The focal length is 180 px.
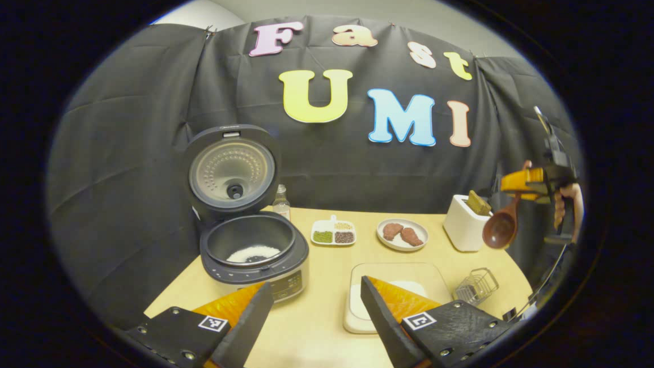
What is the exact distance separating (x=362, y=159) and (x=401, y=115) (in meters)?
0.33

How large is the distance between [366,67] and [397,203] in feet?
2.74

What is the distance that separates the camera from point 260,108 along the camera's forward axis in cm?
79.3

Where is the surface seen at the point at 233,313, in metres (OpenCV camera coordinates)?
(-0.056, 0.089, 0.072)

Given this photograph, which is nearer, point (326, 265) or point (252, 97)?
point (326, 265)

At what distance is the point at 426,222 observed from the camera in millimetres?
773

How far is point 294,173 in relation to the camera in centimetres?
90.1

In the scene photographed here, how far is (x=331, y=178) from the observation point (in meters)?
0.91

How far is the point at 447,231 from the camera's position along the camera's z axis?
0.64 meters

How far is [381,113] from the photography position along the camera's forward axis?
31.03 inches

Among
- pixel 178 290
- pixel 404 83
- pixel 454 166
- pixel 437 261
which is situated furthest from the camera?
pixel 454 166

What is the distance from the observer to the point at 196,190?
0.37 meters

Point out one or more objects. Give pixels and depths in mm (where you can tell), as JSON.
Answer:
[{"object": "rice tray", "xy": [394, 272], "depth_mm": 383}, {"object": "white toaster", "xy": [464, 227], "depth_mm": 507}, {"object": "small bottle", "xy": [281, 200], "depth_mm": 652}, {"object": "rice cooker", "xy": [253, 258]}, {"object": "small wire basket", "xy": [476, 286]}, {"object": "wooden spoon", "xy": [500, 228]}]

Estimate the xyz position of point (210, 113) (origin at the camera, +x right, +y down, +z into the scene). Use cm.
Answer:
(-61.3, -44.4, 75.8)

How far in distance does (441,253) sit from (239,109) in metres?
1.18

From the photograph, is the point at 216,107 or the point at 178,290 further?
the point at 216,107

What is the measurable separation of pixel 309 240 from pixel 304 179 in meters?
0.38

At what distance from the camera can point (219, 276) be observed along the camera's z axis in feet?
0.83
